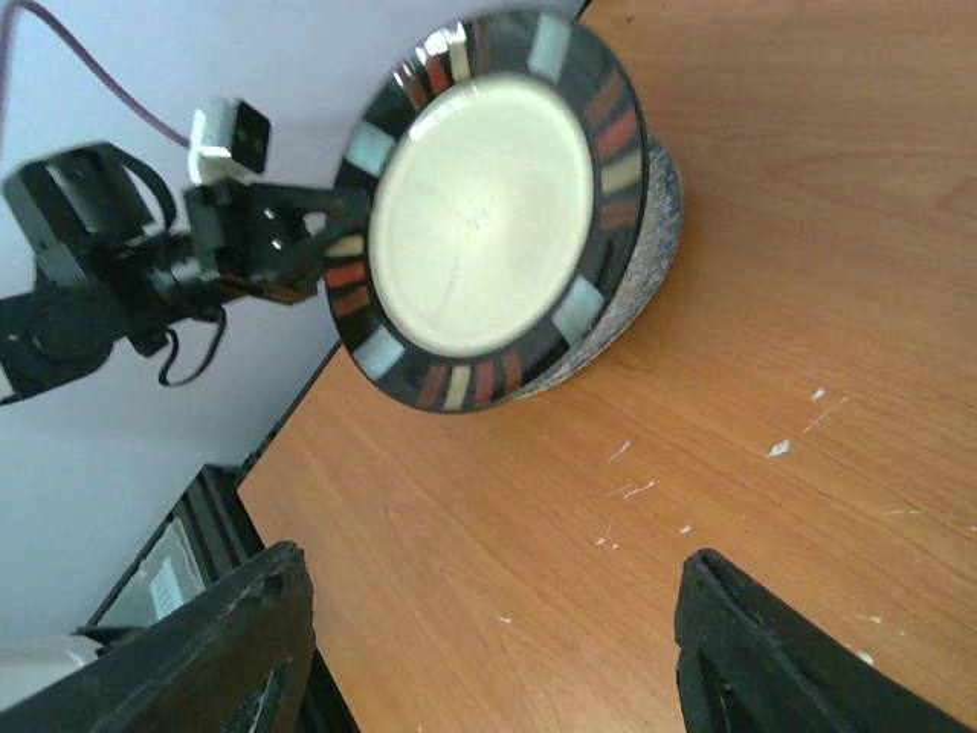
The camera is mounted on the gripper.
To center the gripper on the dark glossy plate @ x=544, y=46, go left or right?
Answer:
right
What vertical offset, in the gripper frame, lies between the dark glossy plate @ x=544, y=46 and the gripper's approach axis? Measure in inches.
Answer:
up 3
Distance from the jaw tips to the dark glossy plate @ x=544, y=46 along the approach axis? Measure in inches. Leave out the unit.
Answer:
11
